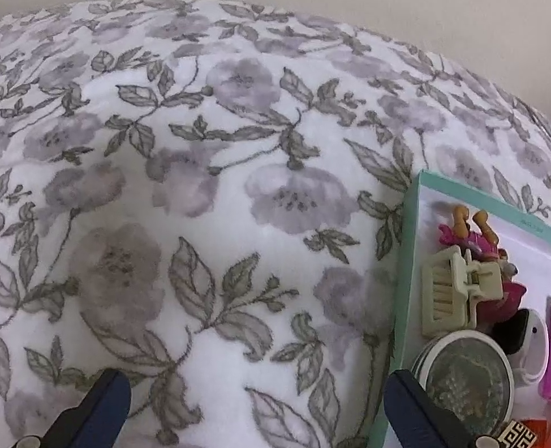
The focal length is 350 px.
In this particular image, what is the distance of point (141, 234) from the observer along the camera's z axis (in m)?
0.21

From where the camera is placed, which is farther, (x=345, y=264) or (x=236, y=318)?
(x=345, y=264)

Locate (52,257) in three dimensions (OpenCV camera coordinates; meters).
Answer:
(-0.149, 0.017, 0.199)

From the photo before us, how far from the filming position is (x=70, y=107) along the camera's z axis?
0.902ft

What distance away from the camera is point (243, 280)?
205 millimetres

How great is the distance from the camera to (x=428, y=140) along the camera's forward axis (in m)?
0.29

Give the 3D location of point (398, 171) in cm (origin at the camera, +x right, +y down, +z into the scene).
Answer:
(9.7, -4.3, 26.3)

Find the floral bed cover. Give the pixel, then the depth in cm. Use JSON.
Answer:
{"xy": [143, 230], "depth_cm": 21.6}

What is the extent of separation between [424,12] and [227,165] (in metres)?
0.34

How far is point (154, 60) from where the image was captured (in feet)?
1.03

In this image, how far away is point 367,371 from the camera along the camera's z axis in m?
0.18

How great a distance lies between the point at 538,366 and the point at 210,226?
0.803ft

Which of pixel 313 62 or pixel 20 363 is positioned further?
pixel 313 62

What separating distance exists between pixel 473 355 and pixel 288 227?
13.9cm

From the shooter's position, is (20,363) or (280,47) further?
(280,47)

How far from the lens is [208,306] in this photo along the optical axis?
7.66 inches

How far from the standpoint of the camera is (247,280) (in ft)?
0.67

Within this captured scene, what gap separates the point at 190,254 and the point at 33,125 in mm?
217
